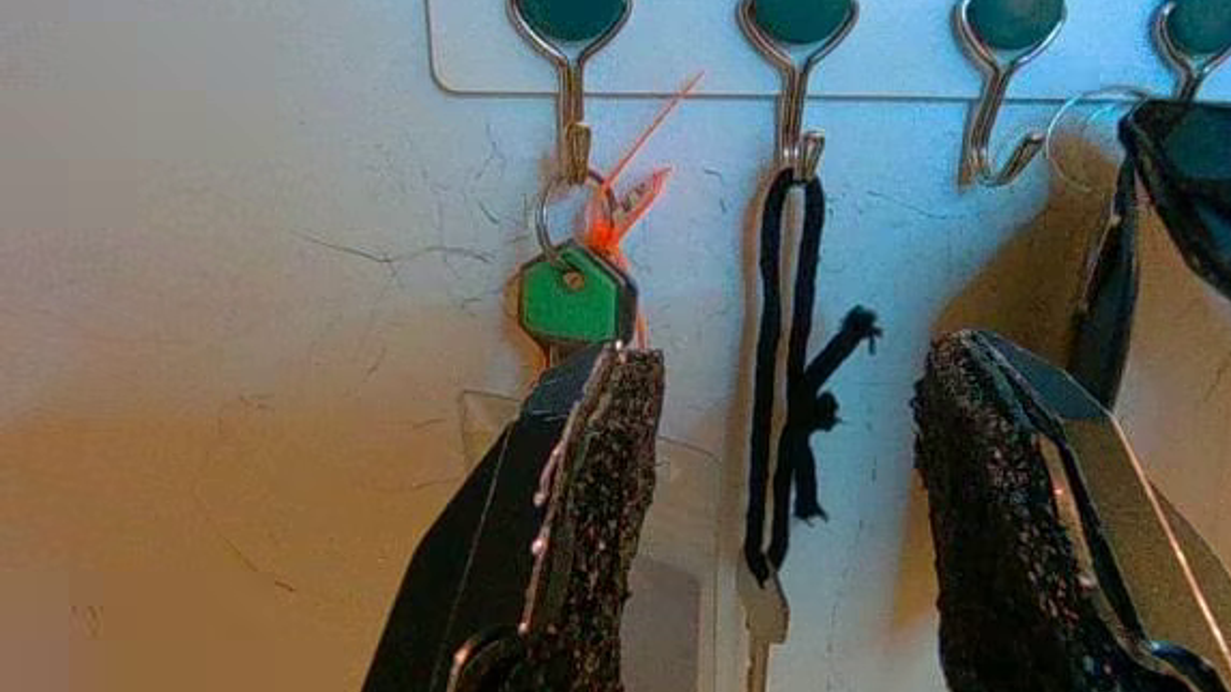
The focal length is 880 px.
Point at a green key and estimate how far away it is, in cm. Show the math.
Pixel: (581, 299)
Edges: (519, 314), (630, 281)
Size in pixels = √((630 - 519)² + (314 - 281)²) = 116 px
Real size ≈ 1.8 cm
Distance from the camera = focal length × real size / size in pixels = 880 × 1.8 / 116 = 13.7 cm
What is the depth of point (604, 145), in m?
0.13
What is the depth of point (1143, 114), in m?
0.13
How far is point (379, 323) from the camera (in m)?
0.14
